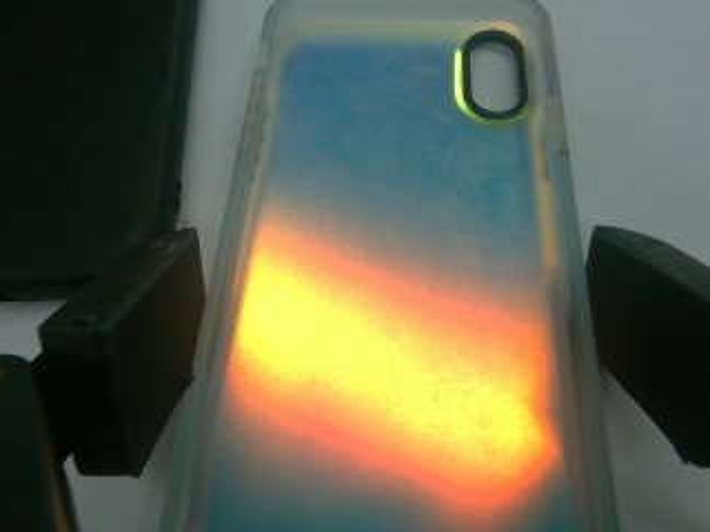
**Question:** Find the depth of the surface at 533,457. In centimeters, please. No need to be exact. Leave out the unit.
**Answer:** 7

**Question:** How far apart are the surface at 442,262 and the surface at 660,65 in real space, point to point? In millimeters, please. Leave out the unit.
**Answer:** 96

